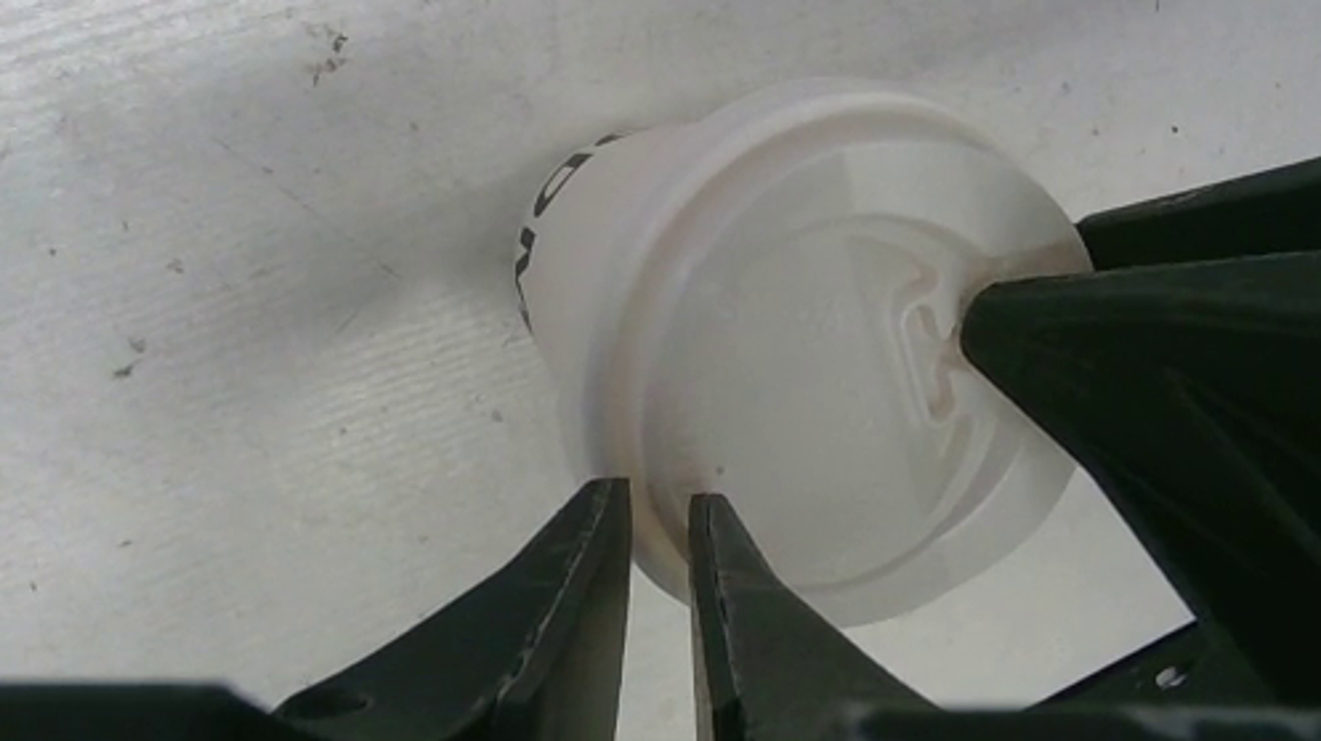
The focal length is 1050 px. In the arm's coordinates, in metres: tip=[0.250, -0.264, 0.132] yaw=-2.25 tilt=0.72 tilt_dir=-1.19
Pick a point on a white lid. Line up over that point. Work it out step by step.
White lid: at (806, 389)
Where the gripper would land: (647, 500)
Gap right in the image ~ 0.024 m
Gap up in the image ~ 0.015 m
Image right, in the arm's axes = (cos(yaw), sin(yaw)) = (cos(-2.25), sin(-2.25)) = (-0.628, -0.778)
Image up, in the arm's axes = (-sin(yaw), cos(yaw)) = (0.778, -0.628)
Move = gap right * image right + gap up * image up = 0.024 * (-0.628, -0.778) + 0.015 * (0.778, -0.628) = (-0.003, -0.028) m
Goal = tip + move = (0.250, -0.264) + (-0.003, -0.028) = (0.247, -0.292) m
Distance to move = sqrt((-0.003)**2 + (-0.028)**2) = 0.028 m
Lined up before the move (within 0.02 m)? 0.028 >= 0.02, so no
